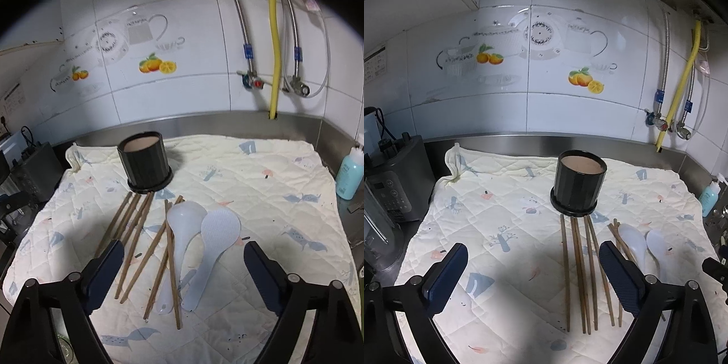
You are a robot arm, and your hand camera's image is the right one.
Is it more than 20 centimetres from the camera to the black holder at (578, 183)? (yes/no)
Yes.

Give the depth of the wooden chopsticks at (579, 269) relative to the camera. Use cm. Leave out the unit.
26.7

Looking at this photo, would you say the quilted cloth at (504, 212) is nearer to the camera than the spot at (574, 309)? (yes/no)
No.

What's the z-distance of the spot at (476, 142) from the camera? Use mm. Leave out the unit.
419

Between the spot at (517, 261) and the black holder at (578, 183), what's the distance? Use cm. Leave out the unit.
18.0

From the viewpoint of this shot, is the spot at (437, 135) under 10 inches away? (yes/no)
No.

